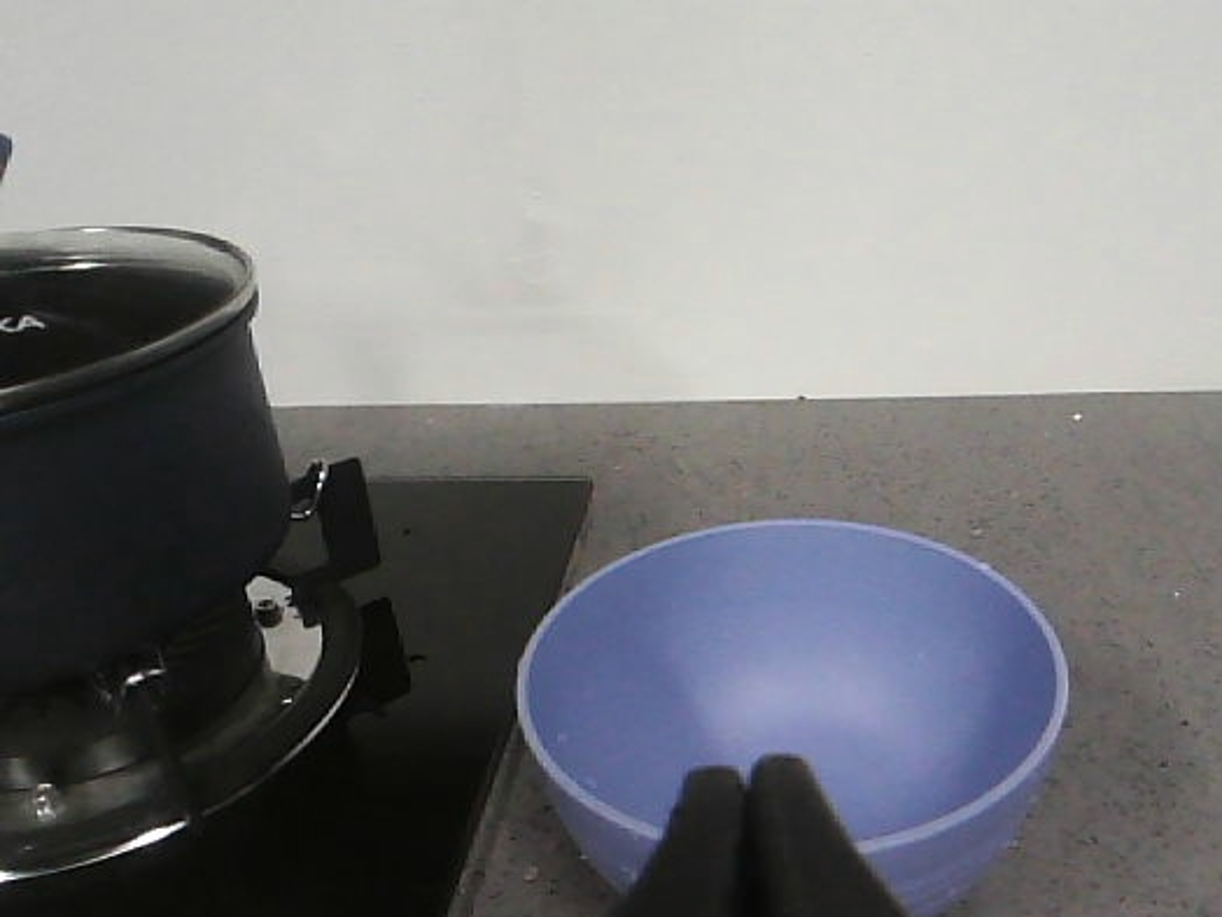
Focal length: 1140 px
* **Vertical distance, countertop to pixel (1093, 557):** 0 cm
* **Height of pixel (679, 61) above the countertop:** 17 cm
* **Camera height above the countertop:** 26 cm
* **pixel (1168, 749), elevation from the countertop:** 0 cm
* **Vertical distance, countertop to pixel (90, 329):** 14 cm
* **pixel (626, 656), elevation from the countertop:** 4 cm
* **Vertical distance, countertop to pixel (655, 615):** 5 cm
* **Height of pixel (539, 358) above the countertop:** 2 cm
